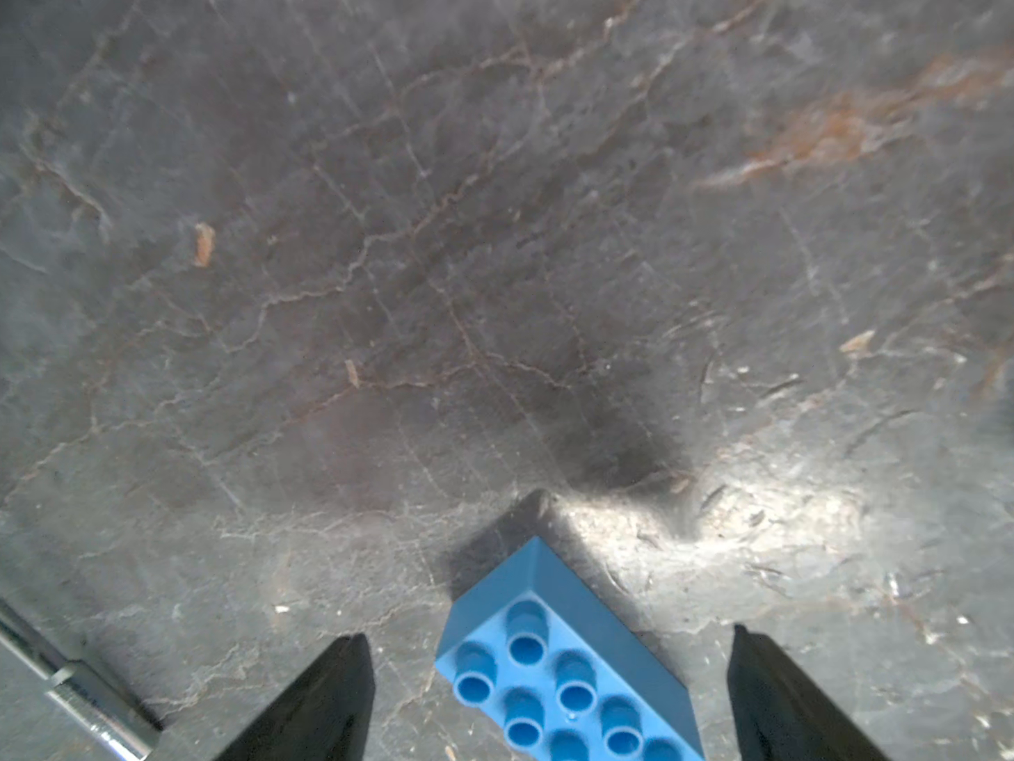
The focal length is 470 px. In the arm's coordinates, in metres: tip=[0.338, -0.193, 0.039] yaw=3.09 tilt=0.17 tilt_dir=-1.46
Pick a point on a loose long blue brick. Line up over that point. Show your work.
Loose long blue brick: at (570, 707)
Spot straight below the gripper: (543, 652)
Offset right in the picture ≈ 0.007 m
Offset up in the picture ≈ -0.013 m
Picture right, in the arm's axes = (cos(yaw), sin(yaw)) = (cos(3.09), sin(3.09)) = (-0.999, 0.052)
Picture up, in the arm's axes = (-sin(yaw), cos(yaw)) = (-0.052, -0.999)
Move = offset right × picture right + offset up × picture up = 0.007 × (-0.999, 0.052) + (-0.013) × (-0.052, -0.999) = (-0.006, 0.013) m
New position = tip + move = (0.338, -0.193) + (-0.006, 0.013) = (0.332, -0.180) m
Length of the move = √((-0.006)² + 0.013²) = 0.014 m
Already lined up (within 0.02 m)? 0.014 < 0.02, so yes
